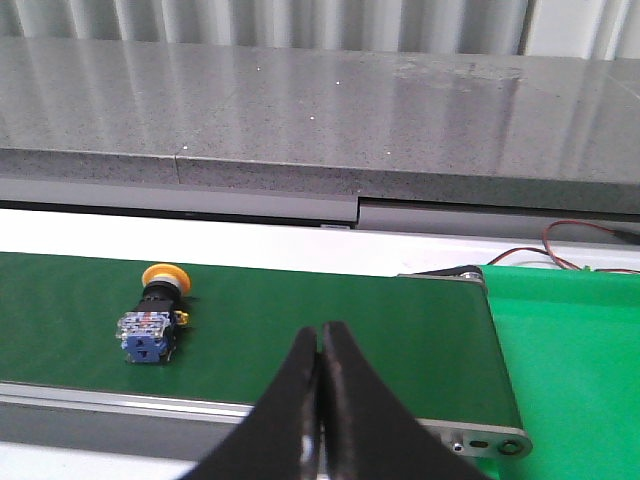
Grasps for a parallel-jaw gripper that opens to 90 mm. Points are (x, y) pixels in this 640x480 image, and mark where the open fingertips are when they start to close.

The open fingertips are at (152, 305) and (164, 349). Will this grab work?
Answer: No

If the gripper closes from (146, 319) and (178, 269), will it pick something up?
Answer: No

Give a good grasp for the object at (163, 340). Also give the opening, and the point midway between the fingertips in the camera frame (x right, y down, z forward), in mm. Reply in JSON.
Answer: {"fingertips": [[122, 309], [195, 343]], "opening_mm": 75, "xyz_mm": [-123, 75, 382]}

